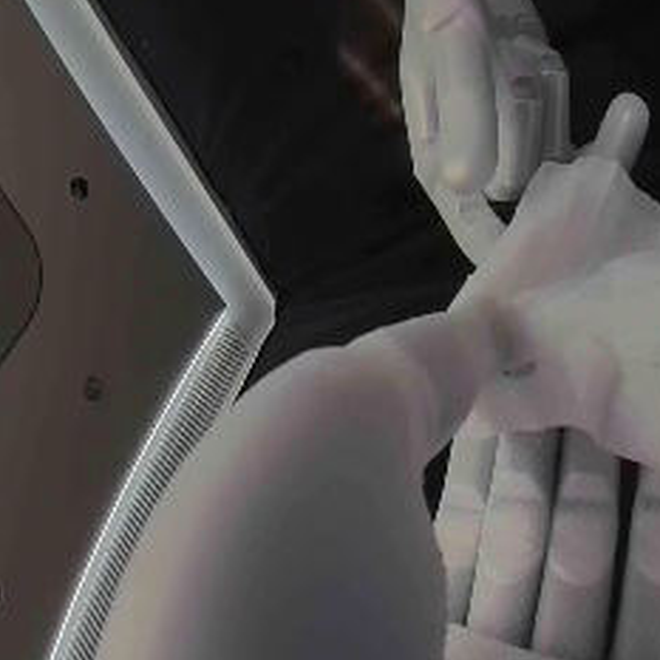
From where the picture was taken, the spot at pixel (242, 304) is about 156.9 cm away.
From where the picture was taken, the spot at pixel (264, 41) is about 105.9 cm away.
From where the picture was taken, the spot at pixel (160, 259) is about 135.0 cm away.
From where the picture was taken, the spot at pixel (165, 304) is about 133.7 cm away.
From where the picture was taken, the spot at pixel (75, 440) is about 103.8 cm away.
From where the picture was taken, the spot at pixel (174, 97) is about 136.3 cm away.
